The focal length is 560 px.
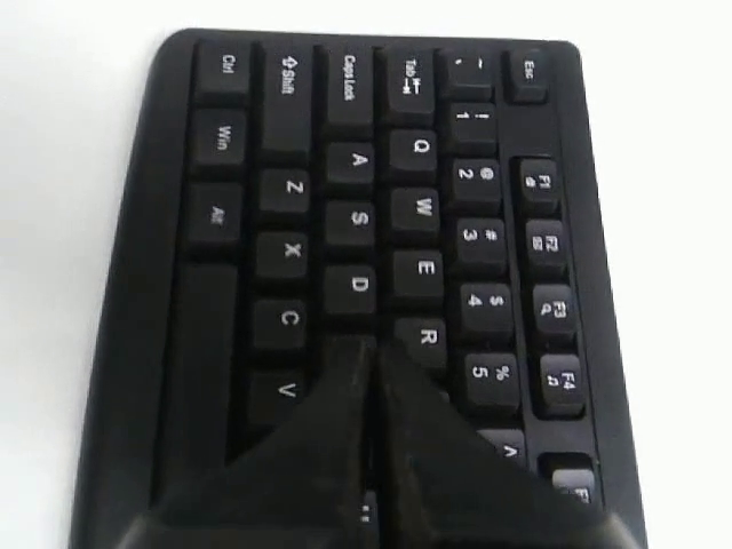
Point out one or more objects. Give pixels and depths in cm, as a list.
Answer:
- keyboard (286, 173): 16.5 cm

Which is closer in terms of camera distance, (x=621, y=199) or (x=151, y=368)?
(x=151, y=368)

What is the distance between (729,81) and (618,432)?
0.471 ft

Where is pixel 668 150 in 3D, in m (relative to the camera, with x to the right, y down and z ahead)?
(0.107, -0.036, 0.201)

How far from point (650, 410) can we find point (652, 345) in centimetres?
2.0

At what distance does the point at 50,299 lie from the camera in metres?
0.167

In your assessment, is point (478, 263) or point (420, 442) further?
point (478, 263)

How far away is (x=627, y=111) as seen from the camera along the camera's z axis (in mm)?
204

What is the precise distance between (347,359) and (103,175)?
117mm

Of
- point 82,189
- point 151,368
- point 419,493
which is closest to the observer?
point 419,493

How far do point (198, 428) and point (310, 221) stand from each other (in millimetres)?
63

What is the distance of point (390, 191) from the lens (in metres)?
0.166

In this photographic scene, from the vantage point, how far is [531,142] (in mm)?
176

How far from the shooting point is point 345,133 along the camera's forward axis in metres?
0.171

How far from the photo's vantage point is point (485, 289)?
0.519 feet

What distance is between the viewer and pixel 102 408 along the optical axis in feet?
0.488

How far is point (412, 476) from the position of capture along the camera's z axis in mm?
65

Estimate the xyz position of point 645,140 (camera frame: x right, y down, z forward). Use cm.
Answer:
(9.9, -3.9, 20.1)
